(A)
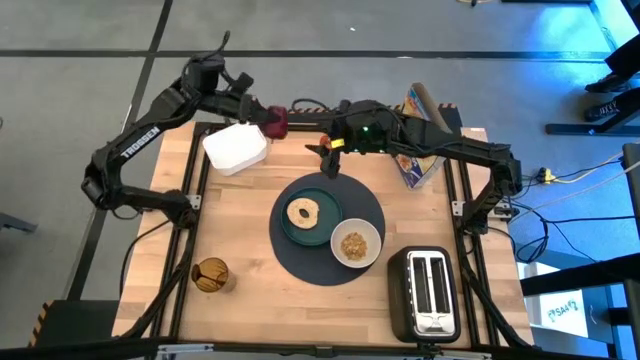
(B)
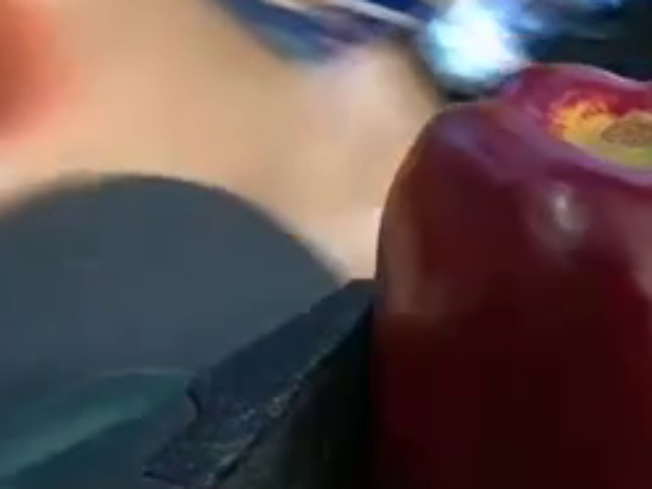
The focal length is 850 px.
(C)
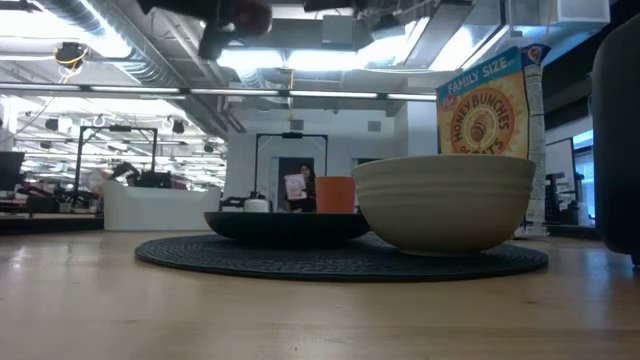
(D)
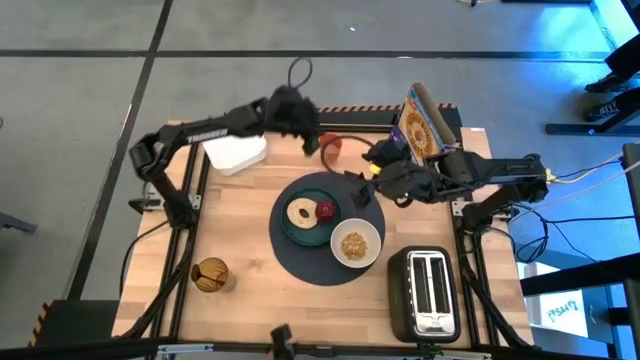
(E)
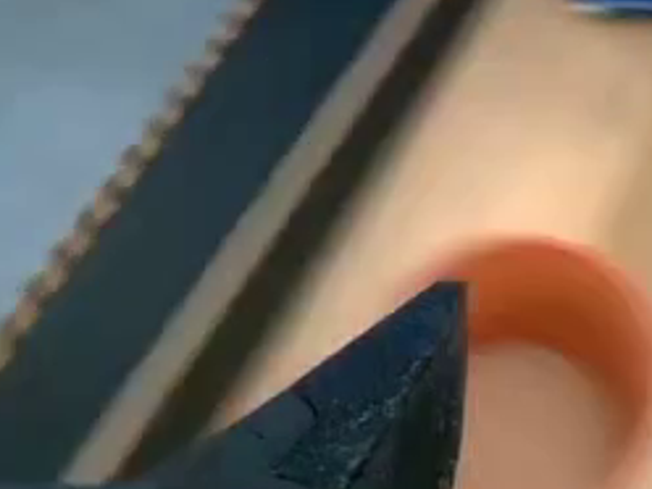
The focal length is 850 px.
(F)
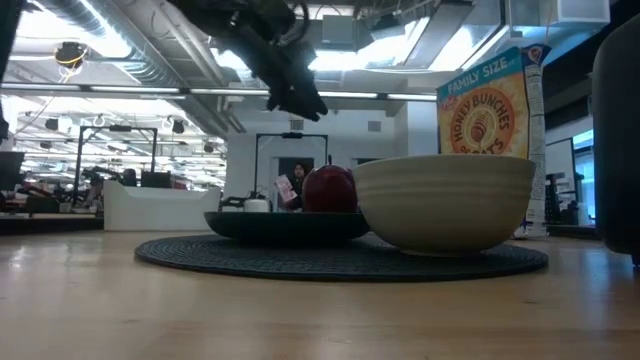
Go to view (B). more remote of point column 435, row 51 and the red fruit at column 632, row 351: Point column 435, row 51.
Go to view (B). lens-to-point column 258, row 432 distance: 2.8 inches.
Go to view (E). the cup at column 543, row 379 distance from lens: 12.7 inches.
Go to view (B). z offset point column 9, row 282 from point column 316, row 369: 14.7 inches.
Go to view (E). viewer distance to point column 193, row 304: 13.9 inches.
